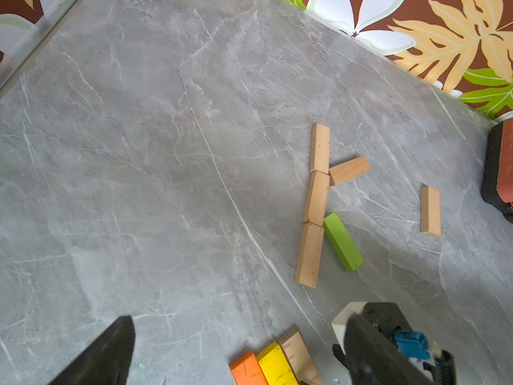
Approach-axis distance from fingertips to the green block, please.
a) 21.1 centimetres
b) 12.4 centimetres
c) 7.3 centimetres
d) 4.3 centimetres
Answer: a
